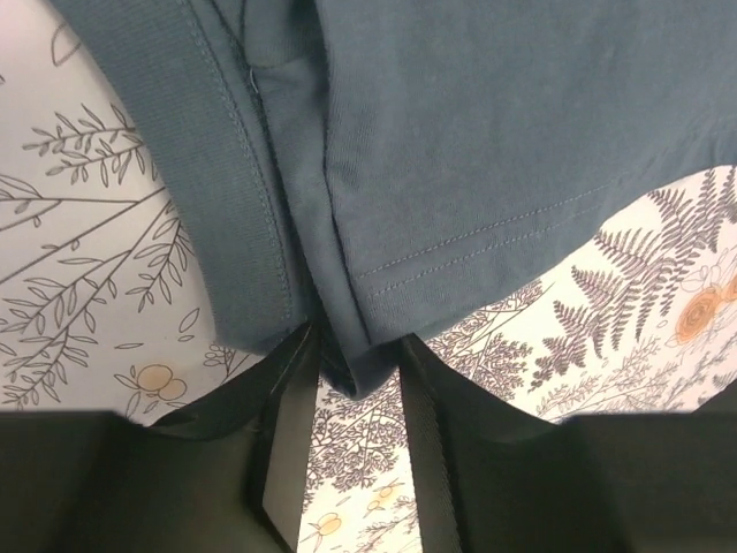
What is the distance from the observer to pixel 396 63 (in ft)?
0.397

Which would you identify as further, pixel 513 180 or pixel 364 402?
pixel 364 402

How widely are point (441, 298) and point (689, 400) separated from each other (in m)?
0.294

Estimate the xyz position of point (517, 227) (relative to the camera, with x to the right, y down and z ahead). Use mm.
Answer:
(54, -18, 155)

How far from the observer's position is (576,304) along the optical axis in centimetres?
21.8

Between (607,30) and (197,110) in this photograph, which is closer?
(197,110)

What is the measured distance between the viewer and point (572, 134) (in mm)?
149

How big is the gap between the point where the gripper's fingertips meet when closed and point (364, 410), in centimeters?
5.1

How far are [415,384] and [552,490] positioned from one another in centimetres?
6.4

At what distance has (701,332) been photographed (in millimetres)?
294

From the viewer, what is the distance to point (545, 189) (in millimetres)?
153

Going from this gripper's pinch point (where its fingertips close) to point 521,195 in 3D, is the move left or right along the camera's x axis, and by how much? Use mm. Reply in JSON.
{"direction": "right", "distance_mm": 55}

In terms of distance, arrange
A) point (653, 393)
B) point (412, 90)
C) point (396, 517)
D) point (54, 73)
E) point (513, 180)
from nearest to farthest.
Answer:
point (396, 517), point (54, 73), point (412, 90), point (513, 180), point (653, 393)

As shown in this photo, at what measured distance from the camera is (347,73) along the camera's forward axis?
4.56 inches

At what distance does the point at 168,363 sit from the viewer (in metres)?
0.139

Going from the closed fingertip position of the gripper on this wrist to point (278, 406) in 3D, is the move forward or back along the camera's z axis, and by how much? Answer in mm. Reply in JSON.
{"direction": "back", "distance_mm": 65}

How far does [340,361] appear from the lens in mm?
151

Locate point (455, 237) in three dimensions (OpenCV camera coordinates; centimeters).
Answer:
(3.2, -1.4, 14.8)

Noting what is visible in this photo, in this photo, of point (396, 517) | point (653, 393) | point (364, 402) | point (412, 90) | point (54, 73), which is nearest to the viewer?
point (396, 517)

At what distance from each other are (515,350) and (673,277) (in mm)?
112

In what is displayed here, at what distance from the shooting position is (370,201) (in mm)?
136

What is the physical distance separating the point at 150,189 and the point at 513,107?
0.108m

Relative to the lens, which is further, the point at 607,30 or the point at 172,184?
the point at 607,30

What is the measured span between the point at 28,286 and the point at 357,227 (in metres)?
0.088

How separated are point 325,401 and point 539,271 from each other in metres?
0.111

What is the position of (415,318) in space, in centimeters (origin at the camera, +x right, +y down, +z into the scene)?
(1.9, 1.3, 15.2)

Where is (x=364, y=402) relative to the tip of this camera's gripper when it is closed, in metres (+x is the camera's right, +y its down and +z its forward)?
(0.003, 0.032, 0.034)
